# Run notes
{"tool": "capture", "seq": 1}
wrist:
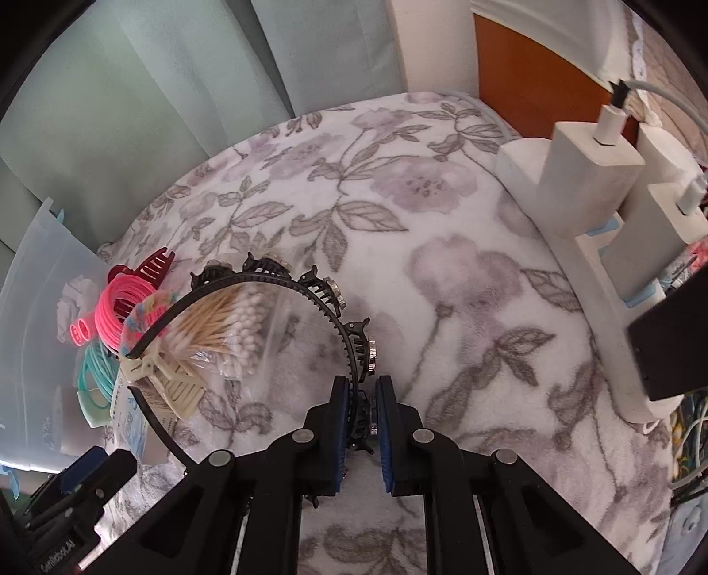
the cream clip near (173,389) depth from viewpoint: 133 mm
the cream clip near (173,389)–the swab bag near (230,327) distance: 60 mm
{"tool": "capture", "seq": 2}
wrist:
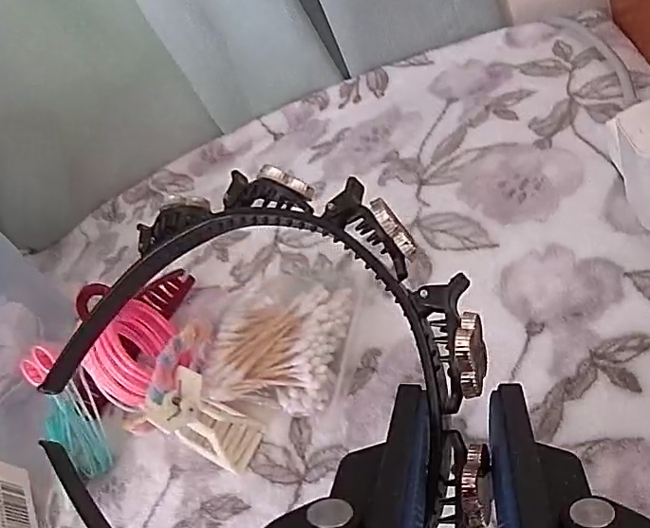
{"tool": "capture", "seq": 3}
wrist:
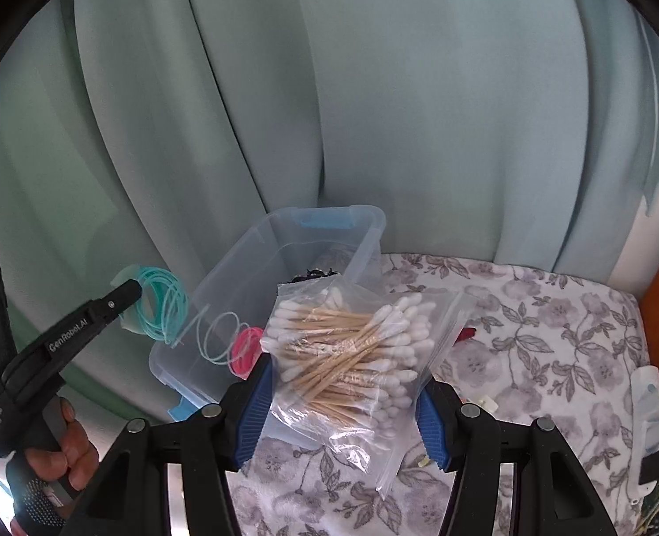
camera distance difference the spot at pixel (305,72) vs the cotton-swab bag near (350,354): 180 mm
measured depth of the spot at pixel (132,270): 199 mm
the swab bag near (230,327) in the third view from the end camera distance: 136 mm
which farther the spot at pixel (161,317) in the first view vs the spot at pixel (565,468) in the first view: the spot at pixel (161,317) in the first view
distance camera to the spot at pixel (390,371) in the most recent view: 103 mm
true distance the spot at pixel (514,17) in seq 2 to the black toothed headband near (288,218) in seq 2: 369 mm
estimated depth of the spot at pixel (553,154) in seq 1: 76 mm
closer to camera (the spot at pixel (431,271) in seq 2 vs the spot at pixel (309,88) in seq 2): the spot at pixel (431,271) in seq 2
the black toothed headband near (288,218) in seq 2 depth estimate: 146 mm
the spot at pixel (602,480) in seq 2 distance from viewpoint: 199 mm
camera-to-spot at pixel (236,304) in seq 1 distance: 139 mm
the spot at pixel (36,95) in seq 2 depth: 420 mm
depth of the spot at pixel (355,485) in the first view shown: 108 mm
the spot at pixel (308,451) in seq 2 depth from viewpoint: 279 mm
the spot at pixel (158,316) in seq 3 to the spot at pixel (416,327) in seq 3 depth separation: 95 mm
